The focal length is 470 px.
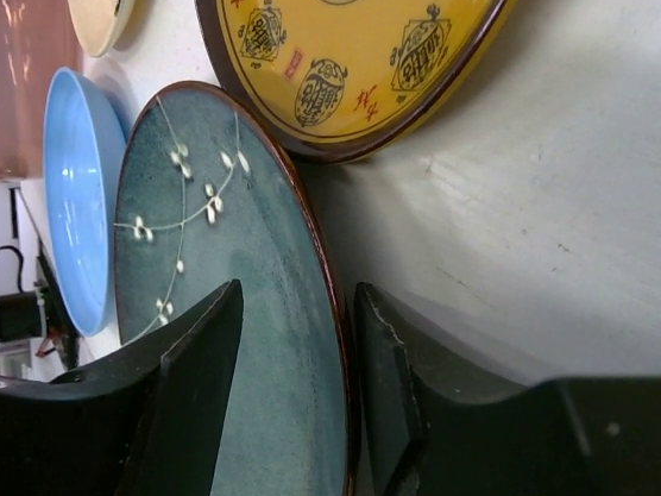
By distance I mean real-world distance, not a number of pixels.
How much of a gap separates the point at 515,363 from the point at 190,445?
7.6 cm

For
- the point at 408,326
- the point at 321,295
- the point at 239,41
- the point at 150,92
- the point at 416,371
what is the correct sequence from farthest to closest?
the point at 150,92 → the point at 239,41 → the point at 321,295 → the point at 408,326 → the point at 416,371

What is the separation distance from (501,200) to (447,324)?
1.45 inches

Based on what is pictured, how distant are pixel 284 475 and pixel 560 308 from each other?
0.402 feet

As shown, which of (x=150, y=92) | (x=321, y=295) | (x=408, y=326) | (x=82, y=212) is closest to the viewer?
(x=408, y=326)

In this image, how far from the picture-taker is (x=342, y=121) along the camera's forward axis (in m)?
0.138

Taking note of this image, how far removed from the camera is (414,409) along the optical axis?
65 millimetres

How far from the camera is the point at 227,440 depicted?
217 millimetres

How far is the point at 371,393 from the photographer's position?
0.366ft

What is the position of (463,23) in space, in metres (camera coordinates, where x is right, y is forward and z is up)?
(0.030, 0.103, 0.050)

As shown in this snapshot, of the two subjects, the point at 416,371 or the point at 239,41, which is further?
the point at 239,41

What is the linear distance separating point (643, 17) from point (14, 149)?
0.491m

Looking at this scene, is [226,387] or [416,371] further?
[226,387]

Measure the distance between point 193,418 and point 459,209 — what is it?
80 mm

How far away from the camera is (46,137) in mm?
391

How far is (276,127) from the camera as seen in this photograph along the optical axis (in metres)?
0.158

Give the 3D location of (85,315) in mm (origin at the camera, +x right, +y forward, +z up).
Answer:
(-215, 401, -59)

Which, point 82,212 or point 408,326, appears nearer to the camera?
point 408,326

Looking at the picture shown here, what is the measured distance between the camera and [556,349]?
0.105 metres

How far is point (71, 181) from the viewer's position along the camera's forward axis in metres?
0.415

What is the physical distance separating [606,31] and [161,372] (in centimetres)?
10.4

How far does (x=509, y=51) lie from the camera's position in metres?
0.105

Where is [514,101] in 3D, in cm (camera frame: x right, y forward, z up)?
(4.2, 10.6, 3.3)
